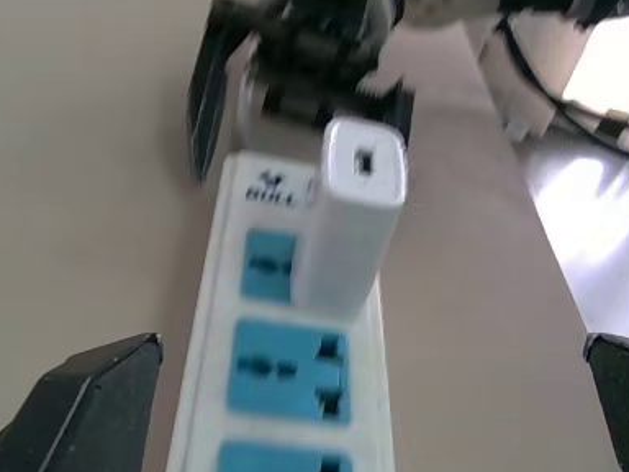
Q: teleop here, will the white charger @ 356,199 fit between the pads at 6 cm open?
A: yes
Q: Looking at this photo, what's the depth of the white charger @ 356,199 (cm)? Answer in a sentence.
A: From where the picture was taken, the white charger @ 356,199 is about 16.9 cm away.
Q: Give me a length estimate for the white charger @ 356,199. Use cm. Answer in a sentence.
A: The estimated length of the white charger @ 356,199 is 5.8 cm.
